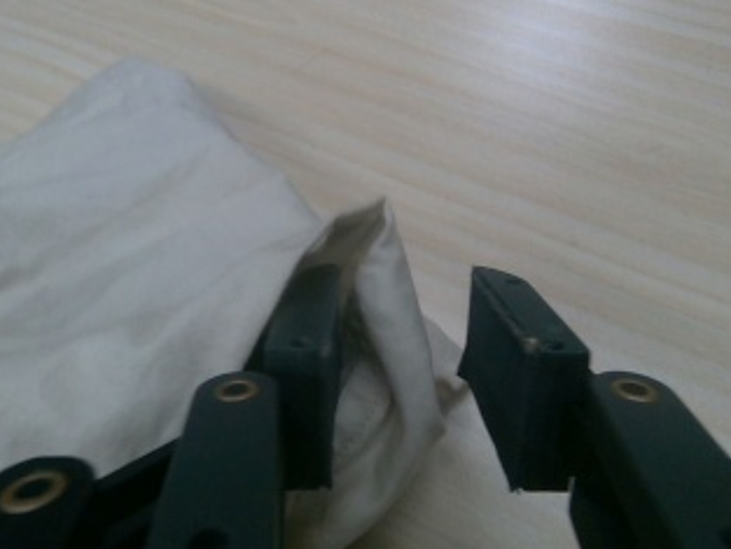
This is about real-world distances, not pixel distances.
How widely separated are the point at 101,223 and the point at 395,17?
15.2cm

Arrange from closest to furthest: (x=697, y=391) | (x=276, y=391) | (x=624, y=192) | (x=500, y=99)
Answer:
1. (x=276, y=391)
2. (x=697, y=391)
3. (x=624, y=192)
4. (x=500, y=99)

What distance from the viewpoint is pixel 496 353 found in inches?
3.46

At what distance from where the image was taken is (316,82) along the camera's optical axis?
21.3cm

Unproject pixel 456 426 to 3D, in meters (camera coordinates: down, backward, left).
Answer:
(0.045, -0.152, -0.027)

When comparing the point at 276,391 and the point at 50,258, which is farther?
the point at 50,258

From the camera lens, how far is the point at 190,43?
229 mm

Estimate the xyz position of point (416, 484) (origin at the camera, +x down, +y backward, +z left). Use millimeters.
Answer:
(60, -146, -15)

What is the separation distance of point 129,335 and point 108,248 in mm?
41

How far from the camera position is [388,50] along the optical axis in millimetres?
218

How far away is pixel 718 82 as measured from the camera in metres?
0.199

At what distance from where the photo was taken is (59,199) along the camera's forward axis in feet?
0.625

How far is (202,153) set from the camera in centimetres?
18.7

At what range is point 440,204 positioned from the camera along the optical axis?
0.184 meters

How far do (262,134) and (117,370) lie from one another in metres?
0.108

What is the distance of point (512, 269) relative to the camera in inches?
6.76

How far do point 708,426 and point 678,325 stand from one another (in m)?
0.030

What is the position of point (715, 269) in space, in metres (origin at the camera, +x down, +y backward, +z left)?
(-0.002, -0.167, -0.114)

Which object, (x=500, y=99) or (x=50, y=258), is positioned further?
(x=500, y=99)

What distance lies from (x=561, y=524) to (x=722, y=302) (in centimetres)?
8.7

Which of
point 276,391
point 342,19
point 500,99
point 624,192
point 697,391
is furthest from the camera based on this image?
point 342,19

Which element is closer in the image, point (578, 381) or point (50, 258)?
point (578, 381)

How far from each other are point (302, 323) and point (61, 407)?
0.103m
